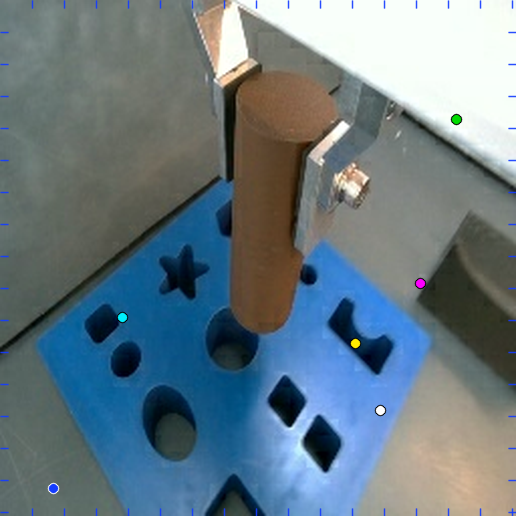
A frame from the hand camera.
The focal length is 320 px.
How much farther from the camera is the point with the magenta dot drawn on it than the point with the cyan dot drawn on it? The gap is 10 cm.
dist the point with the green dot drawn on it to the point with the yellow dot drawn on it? My estimate is 23 cm.
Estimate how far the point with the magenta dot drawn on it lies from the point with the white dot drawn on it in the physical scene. Around 17 cm, point to point.
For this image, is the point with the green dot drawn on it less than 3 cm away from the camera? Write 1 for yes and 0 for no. 0
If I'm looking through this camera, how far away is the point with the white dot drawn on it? The camera is 23 cm from the point with the white dot drawn on it.
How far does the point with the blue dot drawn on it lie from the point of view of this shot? 24 cm or so.
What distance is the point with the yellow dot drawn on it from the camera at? 27 cm, roughly.
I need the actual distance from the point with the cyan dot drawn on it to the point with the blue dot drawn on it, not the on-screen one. ~11 cm
